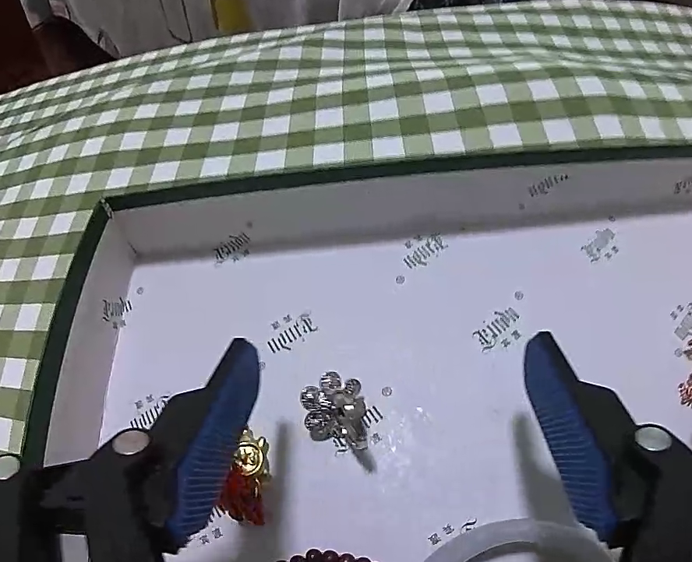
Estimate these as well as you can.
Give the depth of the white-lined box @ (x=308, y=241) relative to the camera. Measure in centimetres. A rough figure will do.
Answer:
Around 19 centimetres.
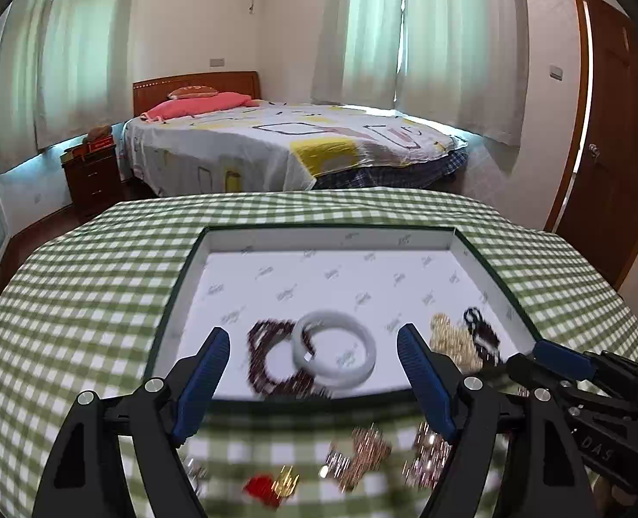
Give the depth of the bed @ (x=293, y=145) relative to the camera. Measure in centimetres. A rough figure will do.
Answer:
Around 55 centimetres.
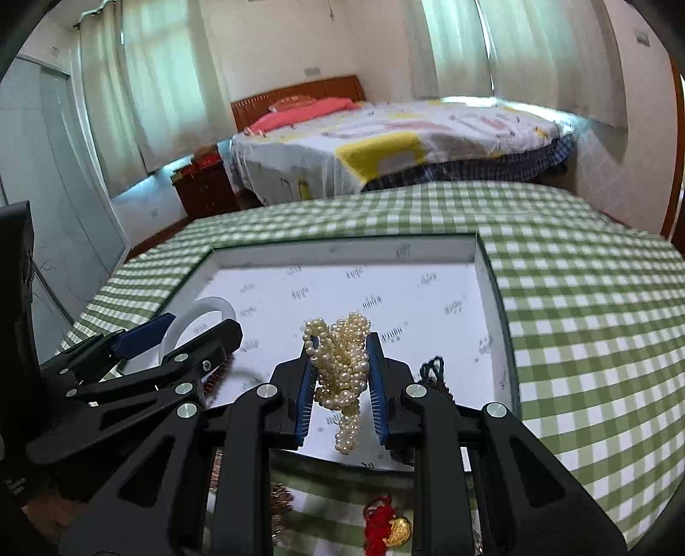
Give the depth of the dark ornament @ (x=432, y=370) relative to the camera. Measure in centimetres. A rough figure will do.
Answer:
Around 16 centimetres.
